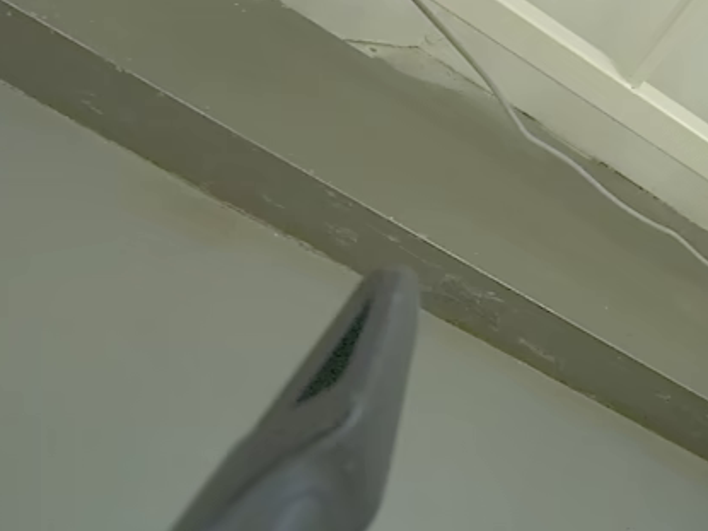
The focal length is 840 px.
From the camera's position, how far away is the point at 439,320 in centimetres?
80.4

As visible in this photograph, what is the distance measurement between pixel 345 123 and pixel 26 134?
0.268m

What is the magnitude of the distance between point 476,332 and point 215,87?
0.325 m

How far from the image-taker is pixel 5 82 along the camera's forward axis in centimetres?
77.7

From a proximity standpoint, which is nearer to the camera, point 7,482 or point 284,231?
point 7,482

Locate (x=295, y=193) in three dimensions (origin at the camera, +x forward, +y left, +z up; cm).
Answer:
(77.0, 4.8, 6.4)

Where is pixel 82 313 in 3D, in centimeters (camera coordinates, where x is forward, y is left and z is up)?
(66.3, 19.0, -3.4)

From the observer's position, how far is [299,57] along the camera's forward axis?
87.3cm

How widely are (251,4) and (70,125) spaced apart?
23.7 cm

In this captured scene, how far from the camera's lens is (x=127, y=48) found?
0.761 m

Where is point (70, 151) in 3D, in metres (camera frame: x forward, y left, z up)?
(0.759, 0.228, 0.096)

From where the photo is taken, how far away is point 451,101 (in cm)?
95.6

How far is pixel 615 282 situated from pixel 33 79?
0.569 meters

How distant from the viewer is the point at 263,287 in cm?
74.9

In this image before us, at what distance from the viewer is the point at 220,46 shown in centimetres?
82.8

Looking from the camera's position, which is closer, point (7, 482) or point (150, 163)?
point (7, 482)

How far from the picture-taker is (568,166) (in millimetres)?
979

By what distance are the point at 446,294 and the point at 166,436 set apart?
0.927 feet

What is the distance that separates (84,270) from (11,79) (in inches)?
7.87

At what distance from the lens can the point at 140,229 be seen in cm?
73.6
